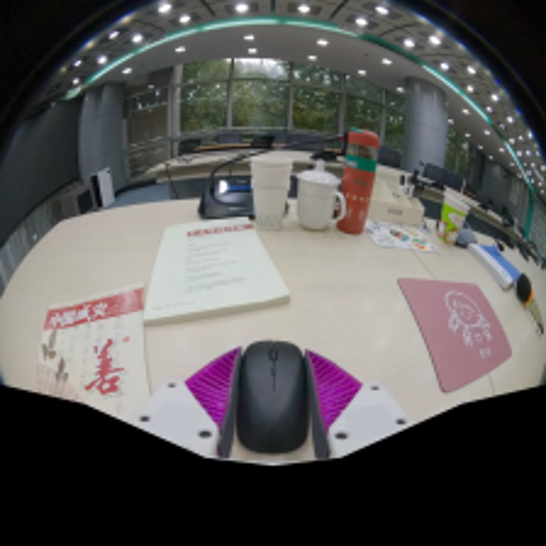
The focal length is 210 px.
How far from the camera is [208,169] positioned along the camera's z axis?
141.8cm

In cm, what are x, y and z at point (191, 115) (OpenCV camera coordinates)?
(-188.5, -359.7, 361.2)

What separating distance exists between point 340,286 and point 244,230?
20.8cm

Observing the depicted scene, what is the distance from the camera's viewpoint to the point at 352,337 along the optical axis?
0.729 feet

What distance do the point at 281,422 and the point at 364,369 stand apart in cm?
12.4

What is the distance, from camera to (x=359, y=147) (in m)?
0.330

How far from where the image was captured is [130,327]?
0.208 metres

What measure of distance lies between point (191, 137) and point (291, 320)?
5.247 metres

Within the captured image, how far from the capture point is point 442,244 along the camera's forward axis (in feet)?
1.446

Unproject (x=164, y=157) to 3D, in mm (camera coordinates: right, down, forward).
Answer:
(-2557, -2705, 3986)

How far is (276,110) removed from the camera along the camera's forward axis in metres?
3.884

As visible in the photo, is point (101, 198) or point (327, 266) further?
point (101, 198)

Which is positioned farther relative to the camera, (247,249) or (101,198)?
(101,198)

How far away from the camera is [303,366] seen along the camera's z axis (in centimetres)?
13.6

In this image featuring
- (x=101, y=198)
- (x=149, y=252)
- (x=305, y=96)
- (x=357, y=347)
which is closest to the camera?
(x=357, y=347)

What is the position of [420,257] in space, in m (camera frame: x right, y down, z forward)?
(0.316, -0.033, 0.377)

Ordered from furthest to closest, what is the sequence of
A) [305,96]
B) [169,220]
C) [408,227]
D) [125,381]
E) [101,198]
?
1. [305,96]
2. [101,198]
3. [408,227]
4. [169,220]
5. [125,381]

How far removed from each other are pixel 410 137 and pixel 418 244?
168.90 inches

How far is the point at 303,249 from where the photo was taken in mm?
368

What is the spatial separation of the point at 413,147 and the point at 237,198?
14.348 feet

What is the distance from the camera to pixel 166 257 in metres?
0.319

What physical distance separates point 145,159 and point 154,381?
554.6 cm

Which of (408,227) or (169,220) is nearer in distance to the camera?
(169,220)
